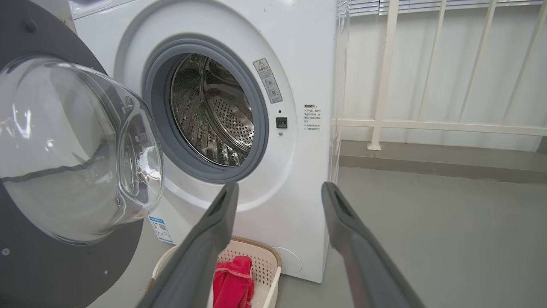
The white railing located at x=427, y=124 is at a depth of 113.2 cm.
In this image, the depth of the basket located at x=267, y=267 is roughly 56.6 cm.
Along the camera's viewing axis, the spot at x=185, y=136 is 63.1 cm out.
